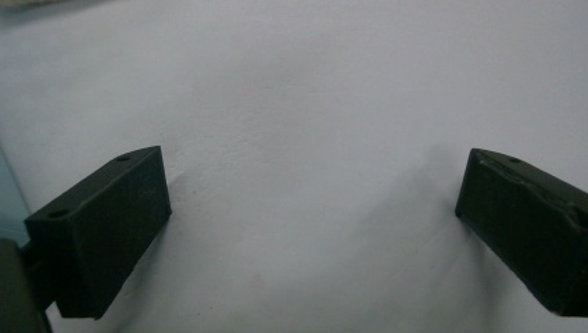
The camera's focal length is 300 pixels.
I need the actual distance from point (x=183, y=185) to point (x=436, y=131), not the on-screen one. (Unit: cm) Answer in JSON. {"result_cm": 9.2}
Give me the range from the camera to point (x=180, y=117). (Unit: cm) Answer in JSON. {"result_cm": 11.1}
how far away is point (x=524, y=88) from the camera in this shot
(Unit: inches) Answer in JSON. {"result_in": 4.8}
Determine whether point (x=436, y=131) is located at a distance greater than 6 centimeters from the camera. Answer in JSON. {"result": true}
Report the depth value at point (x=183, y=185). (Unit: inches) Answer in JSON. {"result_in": 4.0}
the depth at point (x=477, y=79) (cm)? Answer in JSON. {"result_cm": 12.3}
